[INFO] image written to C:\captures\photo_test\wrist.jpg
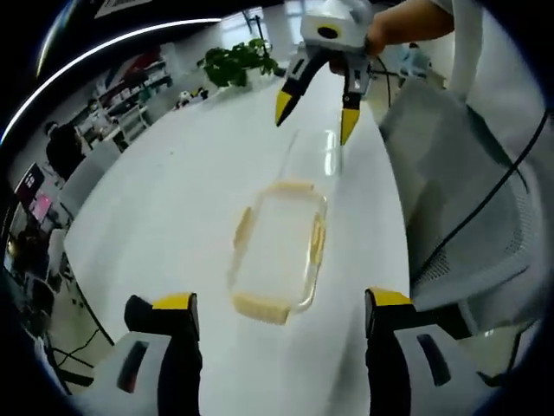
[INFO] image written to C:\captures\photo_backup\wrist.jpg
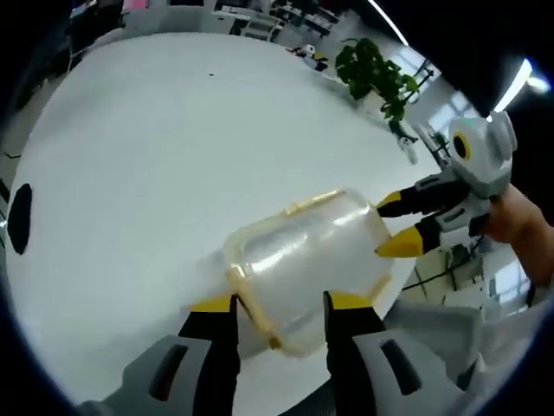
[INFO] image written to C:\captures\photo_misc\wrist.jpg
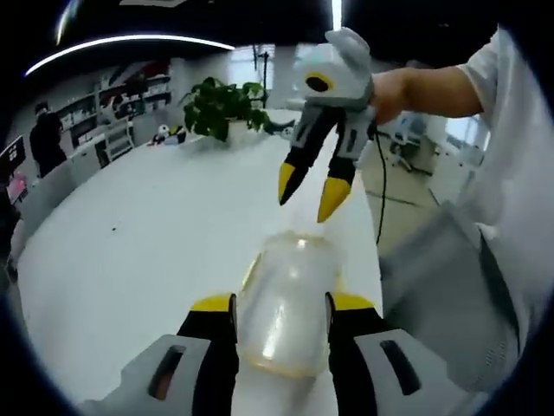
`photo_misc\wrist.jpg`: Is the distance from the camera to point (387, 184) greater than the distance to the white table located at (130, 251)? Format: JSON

{"result": true}

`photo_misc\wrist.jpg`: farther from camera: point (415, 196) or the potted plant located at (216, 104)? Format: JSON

{"result": "point (415, 196)"}

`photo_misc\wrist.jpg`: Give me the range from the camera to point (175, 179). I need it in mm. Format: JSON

{"result_mm": 501}

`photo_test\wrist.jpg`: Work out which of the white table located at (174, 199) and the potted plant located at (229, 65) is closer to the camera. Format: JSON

{"result": "white table"}

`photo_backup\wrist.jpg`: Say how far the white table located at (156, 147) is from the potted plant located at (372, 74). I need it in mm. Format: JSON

{"result_mm": 676}

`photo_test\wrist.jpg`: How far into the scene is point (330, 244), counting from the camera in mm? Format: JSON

{"result_mm": 230}

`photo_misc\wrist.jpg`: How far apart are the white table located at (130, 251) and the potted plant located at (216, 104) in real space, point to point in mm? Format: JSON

{"result_mm": 564}

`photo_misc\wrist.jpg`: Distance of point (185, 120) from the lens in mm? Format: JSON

{"result_mm": 591}

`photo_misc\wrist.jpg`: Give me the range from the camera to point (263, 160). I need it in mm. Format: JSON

{"result_mm": 625}

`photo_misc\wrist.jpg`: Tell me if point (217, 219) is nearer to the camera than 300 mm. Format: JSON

{"result": false}

